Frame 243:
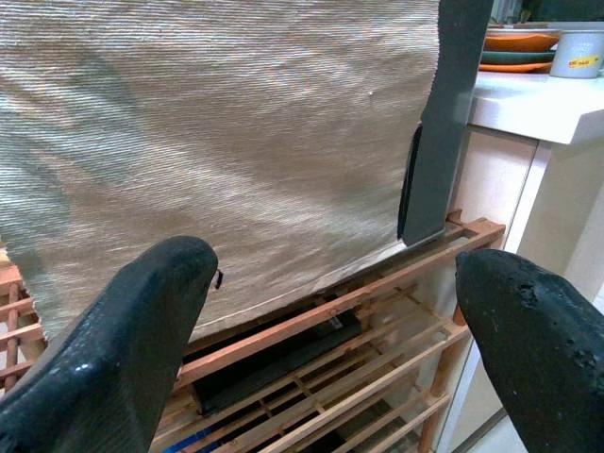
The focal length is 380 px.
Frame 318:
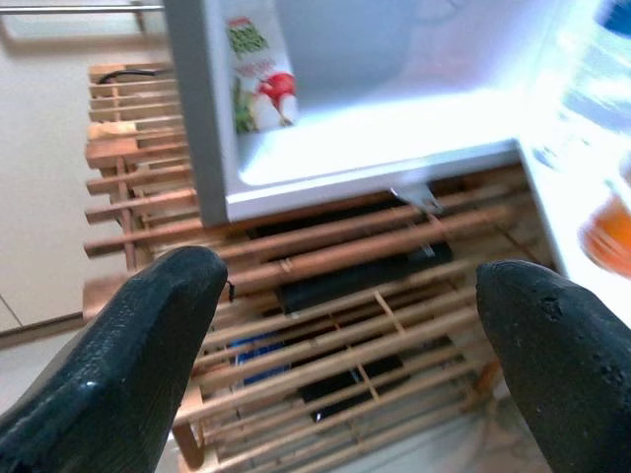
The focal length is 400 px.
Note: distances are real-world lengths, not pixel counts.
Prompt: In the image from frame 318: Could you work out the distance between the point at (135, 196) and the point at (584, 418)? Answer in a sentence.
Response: As the crow flies, the point at (135, 196) to the point at (584, 418) is 397 millimeters.

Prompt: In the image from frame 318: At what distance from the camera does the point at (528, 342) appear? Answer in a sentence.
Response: The scene depth at the point at (528, 342) is 79 millimeters.

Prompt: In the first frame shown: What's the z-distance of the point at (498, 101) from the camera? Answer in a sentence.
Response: Looking through the camera, the point at (498, 101) is about 476 millimeters away.

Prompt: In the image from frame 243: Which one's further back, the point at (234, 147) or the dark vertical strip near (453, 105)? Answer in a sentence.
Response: In terms of distance to the camera, between the point at (234, 147) and the dark vertical strip near (453, 105) the larger belongs to the dark vertical strip near (453, 105).

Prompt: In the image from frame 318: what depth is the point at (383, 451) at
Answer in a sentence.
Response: The distance between the lens and the point at (383, 451) is 813 millimeters.

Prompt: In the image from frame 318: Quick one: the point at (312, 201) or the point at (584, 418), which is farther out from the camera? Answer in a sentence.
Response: Given the point at (584, 418) and the point at (312, 201), the farther one from the lens is the point at (312, 201).

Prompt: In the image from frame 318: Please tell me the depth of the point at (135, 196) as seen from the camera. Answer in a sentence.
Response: The point at (135, 196) sits 389 millimeters from the camera.

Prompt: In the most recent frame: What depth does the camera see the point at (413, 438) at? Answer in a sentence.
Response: In camera coordinates, the point at (413, 438) has a depth of 837 millimeters.

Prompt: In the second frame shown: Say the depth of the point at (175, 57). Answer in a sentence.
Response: The depth of the point at (175, 57) is 225 millimeters.

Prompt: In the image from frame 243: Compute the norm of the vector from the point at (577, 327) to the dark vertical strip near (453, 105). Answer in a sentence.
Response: Taking depth into account, the point at (577, 327) and the dark vertical strip near (453, 105) are 366 millimeters apart.

